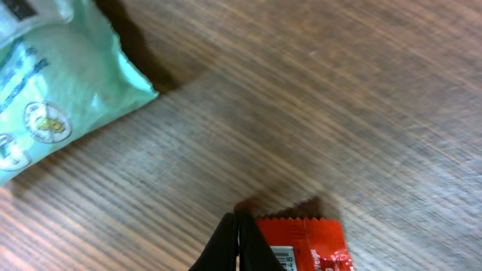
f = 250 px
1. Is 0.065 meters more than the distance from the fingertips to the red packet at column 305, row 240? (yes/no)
yes
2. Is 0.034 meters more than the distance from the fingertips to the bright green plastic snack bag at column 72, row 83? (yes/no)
no
